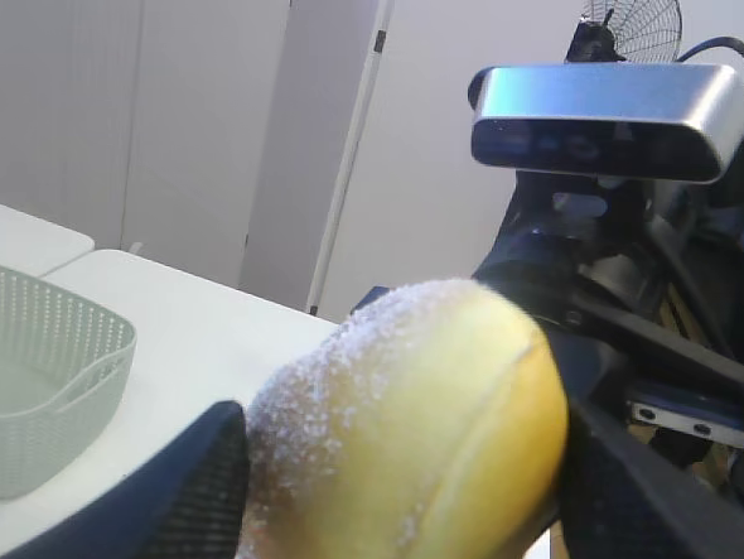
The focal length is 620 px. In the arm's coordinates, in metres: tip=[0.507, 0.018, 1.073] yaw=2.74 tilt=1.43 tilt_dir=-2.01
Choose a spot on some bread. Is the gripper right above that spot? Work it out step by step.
Bread: pixel (416, 443)
Going straight down, the gripper lands at: (402, 445)
Offset right in the image ≈ -0.003 m
Offset up in the image ≈ -0.020 m
Image right, in the arm's axes = (cos(yaw), sin(yaw)) = (cos(2.74), sin(2.74)) = (-0.920, 0.391)
Image up, in the arm's axes = (-sin(yaw), cos(yaw)) = (-0.391, -0.920)
Move = offset right · image right + offset up · image up = -0.003 · (-0.920, 0.391) + (-0.020) · (-0.391, -0.920) = (0.011, 0.017) m
Goal = tip + move = (0.507, 0.018) + (0.011, 0.017) = (0.518, 0.035) m
Distance to move = √(0.011² + 0.017²) = 0.02025 m
Lined up (within 0.02 m)? 0.02025 ≥ 0.02, so no
